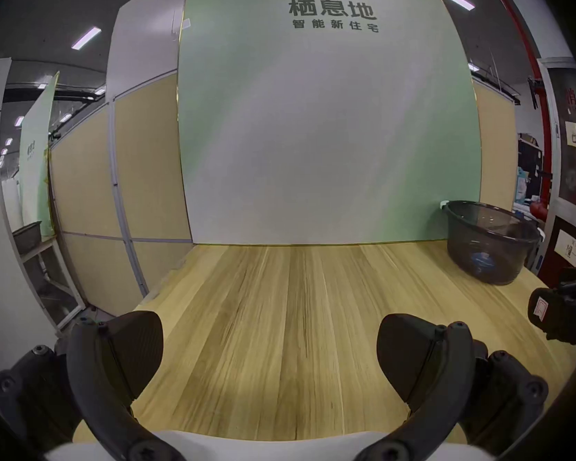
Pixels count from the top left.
(1) What's the depth of pixel 244,287 in this frame? Measure in centimetres. A rough figure will do. Digits only.
Solution: 47
(2) What's the length of the vector from pixel 352,169 to pixel 350,227? Measure in centimetres. A rough figure will do. Digits only.
Solution: 19
(3) how far away is pixel 339,168 from the camera in this shot
Measure in centimetres. A rough figure will do. Digits only.
Solution: 57
